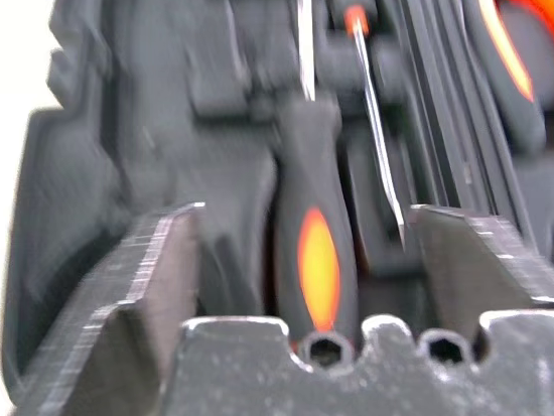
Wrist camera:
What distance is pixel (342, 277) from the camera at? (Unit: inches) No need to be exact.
5 inches.
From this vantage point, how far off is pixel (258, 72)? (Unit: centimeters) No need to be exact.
It's 15 centimeters away.
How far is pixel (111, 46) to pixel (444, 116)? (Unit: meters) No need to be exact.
Around 0.14 meters, point to point.
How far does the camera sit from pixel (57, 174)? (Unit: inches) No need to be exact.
Depth: 5 inches.
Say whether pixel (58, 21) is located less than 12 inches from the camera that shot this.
Yes
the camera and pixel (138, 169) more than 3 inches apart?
Yes
